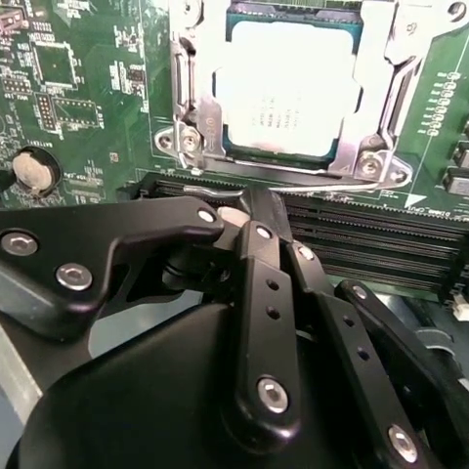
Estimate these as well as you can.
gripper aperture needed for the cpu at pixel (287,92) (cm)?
4.8 cm

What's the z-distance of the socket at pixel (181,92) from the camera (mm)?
143 mm

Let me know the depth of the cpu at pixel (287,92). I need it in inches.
5.2 in

